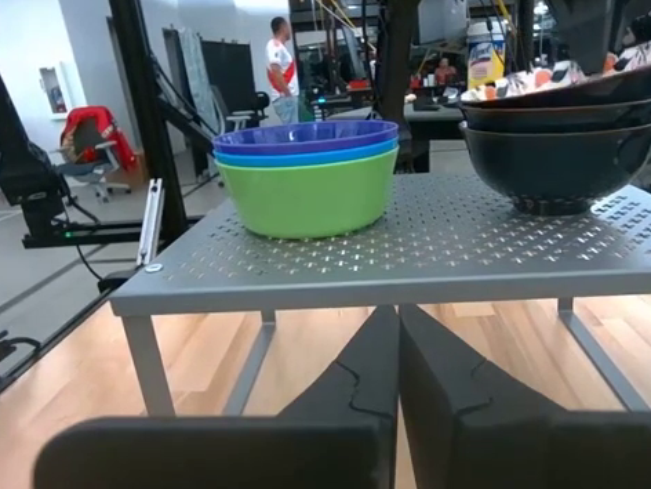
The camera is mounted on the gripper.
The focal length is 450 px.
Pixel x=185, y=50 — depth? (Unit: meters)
4.27
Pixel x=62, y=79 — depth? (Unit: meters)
4.51
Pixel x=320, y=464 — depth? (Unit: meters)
0.04
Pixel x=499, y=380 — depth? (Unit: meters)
0.07
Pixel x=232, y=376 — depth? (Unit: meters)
0.41
